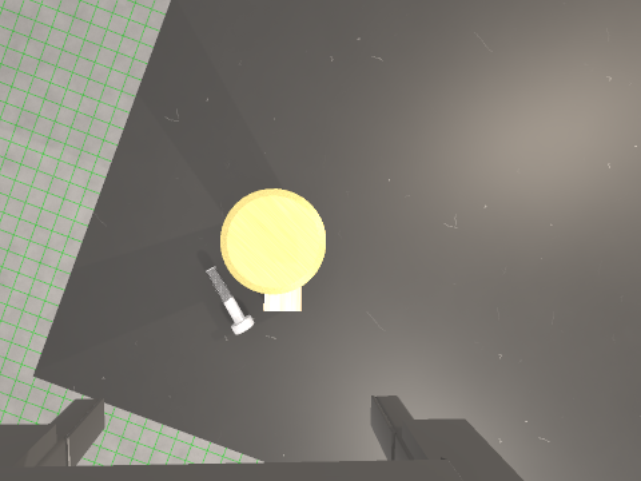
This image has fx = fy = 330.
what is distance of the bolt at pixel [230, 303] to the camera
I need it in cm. approximately 28 centimeters
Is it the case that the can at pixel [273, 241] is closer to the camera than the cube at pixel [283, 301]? yes
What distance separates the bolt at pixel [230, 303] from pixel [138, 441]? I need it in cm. approximately 101 centimeters
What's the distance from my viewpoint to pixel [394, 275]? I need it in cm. approximately 31 centimeters
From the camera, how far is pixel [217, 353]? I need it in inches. approximately 11 inches
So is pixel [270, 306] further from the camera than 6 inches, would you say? yes
